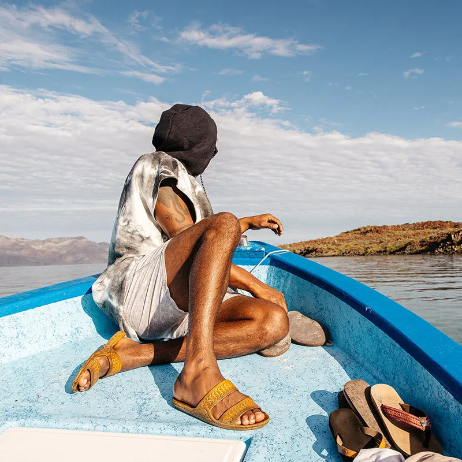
So how far away from us is the brown flip flop @ (403, 422) in this picture (cm)? Reply in plain English.
Answer:
Its depth is about 144 cm.
How far is the man sitting on boat @ (183, 279) located from the brown flip flop @ (403, 422) (cm)? Reply in plain English.
Answer:
Straight line: 67 cm.
Depth to the yellow woven sandal @ (227, 414), please. Answer in cm. Reply in plain English.
Answer:
Roughly 147 cm.
In terms of distance to the camera, which is greater: point (416, 339) or point (62, 326)? Reply in plain English.
Answer:
My answer is point (62, 326).
Estimate the distance between the camera and the man sitting on boat. Answer in cm. Reply in plain English.
Answer:
Roughly 172 cm from the viewpoint.
How far does the camera sit from point (403, 367) (cm)? Reply in plain English.
Answer:
It's roughly 162 cm from the lens.
How far into the scene is point (209, 358), counting from the camera (cm)? Reply in plain English.
Answer:
Depth: 156 cm.
Tell me how far it is between point (416, 339) and the yellow woven sandal @ (227, 414). Answer in cm. Reply in plain English.
Answer:
approx 50 cm
